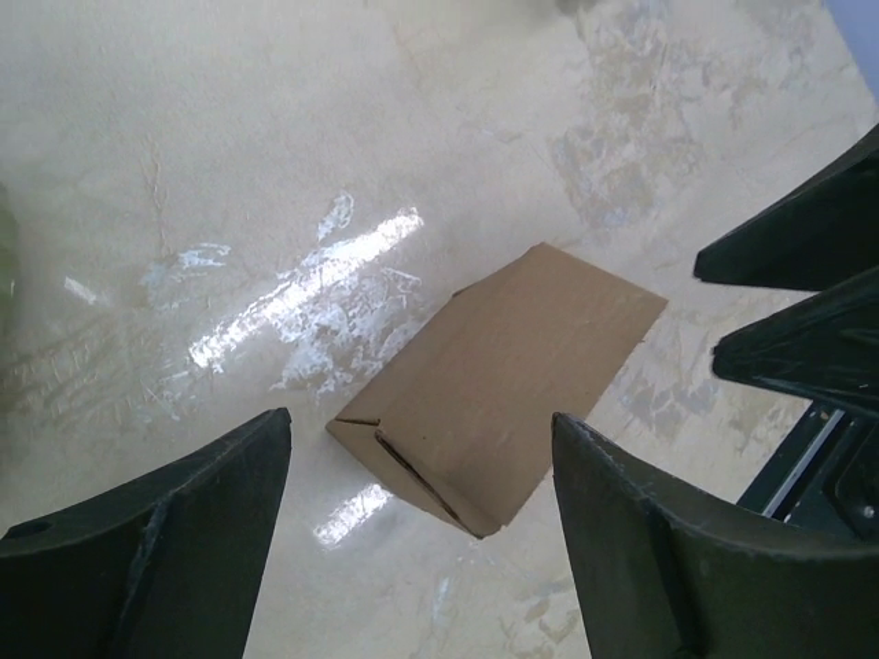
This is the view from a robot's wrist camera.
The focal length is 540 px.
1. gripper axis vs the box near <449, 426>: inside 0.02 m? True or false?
false
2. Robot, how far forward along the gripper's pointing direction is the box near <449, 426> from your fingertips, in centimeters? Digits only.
2.2
